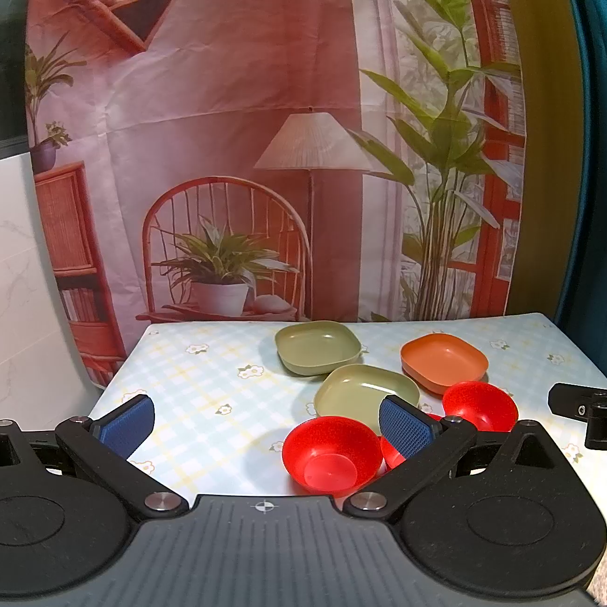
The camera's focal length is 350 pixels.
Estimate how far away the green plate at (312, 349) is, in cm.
64.2
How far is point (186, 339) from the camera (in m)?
0.719
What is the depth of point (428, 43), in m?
0.495
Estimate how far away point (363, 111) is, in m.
0.596
